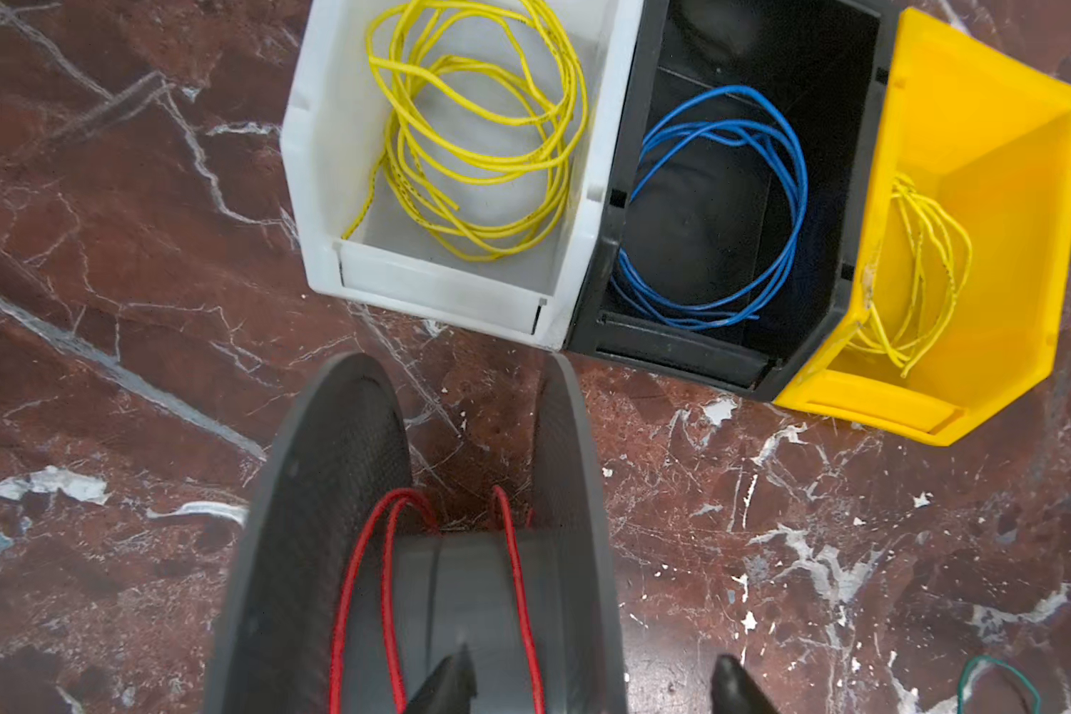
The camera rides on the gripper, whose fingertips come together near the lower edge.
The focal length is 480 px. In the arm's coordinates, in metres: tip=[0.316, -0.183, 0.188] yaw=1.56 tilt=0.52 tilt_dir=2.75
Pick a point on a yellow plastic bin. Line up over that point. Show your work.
Yellow plastic bin: pixel (984, 125)
Where the gripper would land: (584, 689)
Gap right in the image ≈ 0.257 m
Gap up in the image ≈ 0.204 m
Image right, in the arm's axes = (cos(yaw), sin(yaw)) = (cos(1.56), sin(1.56)) = (0.011, 1.000)
Image up, in the arm's axes = (-sin(yaw), cos(yaw)) = (-1.000, 0.011)
Move = gap right × image right + gap up × image up = 0.257 × (0.011, 1.000) + 0.204 × (-1.000, 0.011) = (-0.201, 0.259) m
Goal = tip + move = (0.316, -0.183) + (-0.201, 0.259) = (0.115, 0.076) m
Distance to move = √((-0.201)² + 0.259²) = 0.328 m
Lined up before the move (within 0.02 m)? 0.328 ≥ 0.02, so no
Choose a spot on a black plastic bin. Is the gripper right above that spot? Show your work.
Black plastic bin: pixel (803, 43)
Where the gripper would land: (584, 689)
Gap right in the image ≈ 0.142 m
Gap up in the image ≈ 0.230 m
Image right, in the arm's axes = (cos(yaw), sin(yaw)) = (cos(1.56), sin(1.56)) = (0.011, 1.000)
Image up, in the arm's axes = (-sin(yaw), cos(yaw)) = (-1.000, 0.011)
Move = gap right × image right + gap up × image up = 0.142 × (0.011, 1.000) + 0.230 × (-1.000, 0.011) = (-0.228, 0.145) m
Goal = tip + move = (0.316, -0.183) + (-0.228, 0.145) = (0.088, -0.038) m
Distance to move = √((-0.228)² + 0.145²) = 0.270 m
Lined up (within 0.02 m)? 0.270 ≥ 0.02, so no
